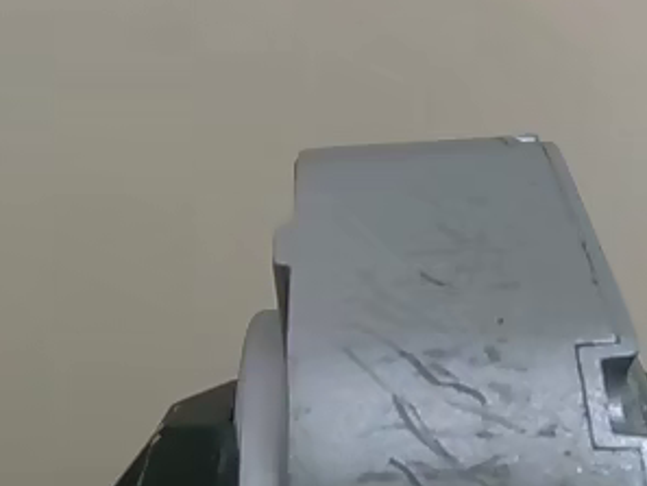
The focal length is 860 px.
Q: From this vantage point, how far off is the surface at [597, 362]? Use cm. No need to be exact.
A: 7
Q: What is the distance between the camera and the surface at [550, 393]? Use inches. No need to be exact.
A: 3
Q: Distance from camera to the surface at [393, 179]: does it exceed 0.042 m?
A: yes
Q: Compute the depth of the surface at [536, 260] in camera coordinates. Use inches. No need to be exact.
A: 3
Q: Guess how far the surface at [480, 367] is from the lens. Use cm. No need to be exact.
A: 7
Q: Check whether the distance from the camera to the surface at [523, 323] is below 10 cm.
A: yes
